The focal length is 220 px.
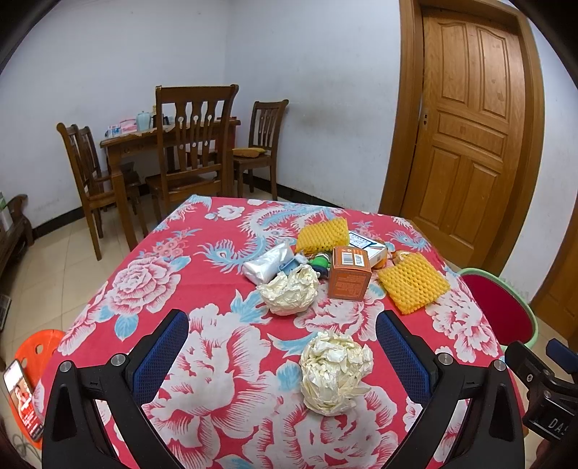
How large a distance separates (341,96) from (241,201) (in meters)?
1.353

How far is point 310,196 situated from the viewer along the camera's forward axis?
1.851 meters

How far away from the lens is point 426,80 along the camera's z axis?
1003 mm

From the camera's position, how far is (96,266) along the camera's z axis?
1.066m

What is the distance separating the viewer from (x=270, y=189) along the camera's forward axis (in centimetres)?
212.3

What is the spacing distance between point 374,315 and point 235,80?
2.676 metres

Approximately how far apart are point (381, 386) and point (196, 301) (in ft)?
0.723

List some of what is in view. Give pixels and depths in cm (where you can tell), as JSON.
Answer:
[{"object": "orange stool", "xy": [33, 361]}, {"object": "crumpled cream paper ball", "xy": [334, 372], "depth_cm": 14.1}, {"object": "white box", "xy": [367, 247]}, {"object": "red flowered cloth", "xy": [202, 289], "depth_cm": 26.3}, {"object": "silvery bag", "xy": [267, 265], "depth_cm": 27.3}, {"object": "wooden door", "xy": [470, 126]}]

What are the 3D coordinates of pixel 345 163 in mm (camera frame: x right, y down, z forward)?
(447, -610, 1514)

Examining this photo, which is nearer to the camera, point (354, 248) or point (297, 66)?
point (354, 248)

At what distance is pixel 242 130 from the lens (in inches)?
82.94

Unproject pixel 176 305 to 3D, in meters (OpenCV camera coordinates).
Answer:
(-0.126, 0.068, 0.234)

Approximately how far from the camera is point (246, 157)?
1.662m

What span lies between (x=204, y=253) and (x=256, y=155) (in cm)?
154.6

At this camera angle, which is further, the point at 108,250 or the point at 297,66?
the point at 297,66

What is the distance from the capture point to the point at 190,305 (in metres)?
0.238

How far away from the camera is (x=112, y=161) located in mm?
808

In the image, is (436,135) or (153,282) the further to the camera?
(436,135)
